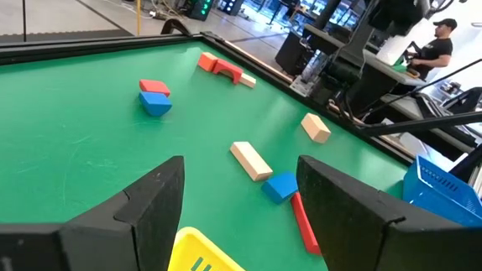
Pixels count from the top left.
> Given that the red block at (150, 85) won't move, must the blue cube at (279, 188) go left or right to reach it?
Left
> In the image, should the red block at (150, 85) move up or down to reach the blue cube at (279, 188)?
Down
